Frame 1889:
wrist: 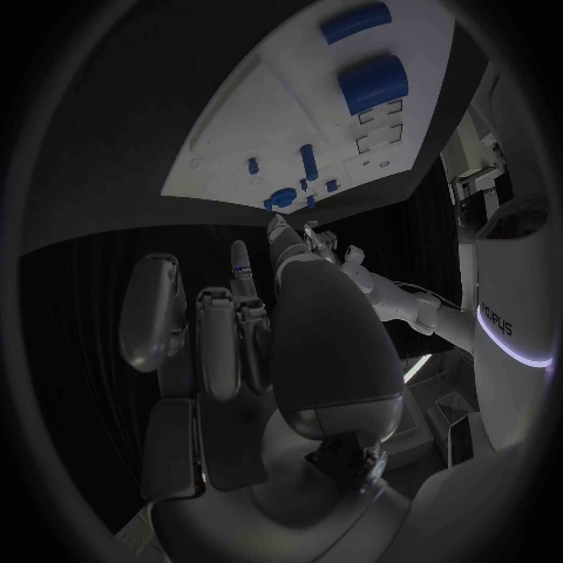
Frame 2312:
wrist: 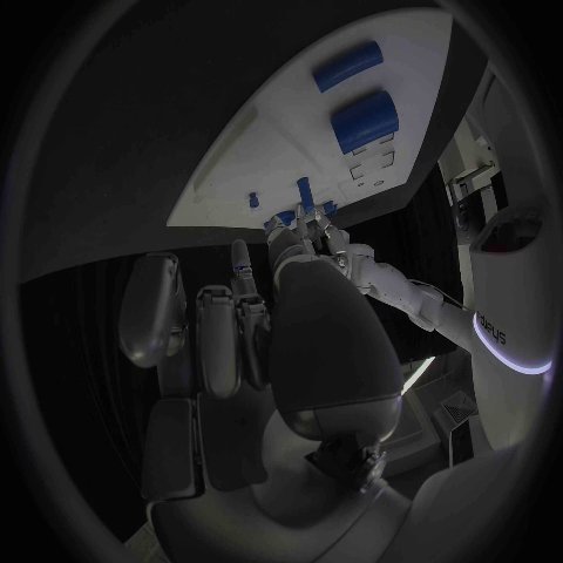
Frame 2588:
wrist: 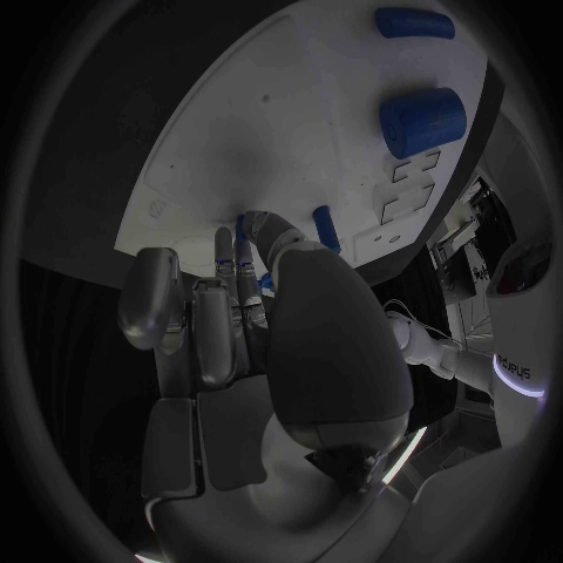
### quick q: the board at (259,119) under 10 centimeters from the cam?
Yes

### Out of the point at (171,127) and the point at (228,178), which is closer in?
The point at (171,127)

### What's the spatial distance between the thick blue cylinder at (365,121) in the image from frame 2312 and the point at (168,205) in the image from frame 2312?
About 25.4 centimeters

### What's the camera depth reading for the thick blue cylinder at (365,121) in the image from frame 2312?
About 10.0 centimeters

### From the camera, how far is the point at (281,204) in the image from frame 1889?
About 34.9 centimeters

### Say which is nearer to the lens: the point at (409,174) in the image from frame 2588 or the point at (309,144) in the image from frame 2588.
The point at (309,144) in the image from frame 2588

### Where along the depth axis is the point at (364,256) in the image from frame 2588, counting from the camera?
About 29.0 centimeters

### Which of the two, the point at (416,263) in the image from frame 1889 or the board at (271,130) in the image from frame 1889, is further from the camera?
The point at (416,263) in the image from frame 1889

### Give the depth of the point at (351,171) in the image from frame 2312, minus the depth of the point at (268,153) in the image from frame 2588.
10.7 centimeters

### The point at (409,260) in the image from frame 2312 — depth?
About 122.7 centimeters

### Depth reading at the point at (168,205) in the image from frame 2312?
About 18.7 centimeters

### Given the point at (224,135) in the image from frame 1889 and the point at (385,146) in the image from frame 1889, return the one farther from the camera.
The point at (385,146) in the image from frame 1889

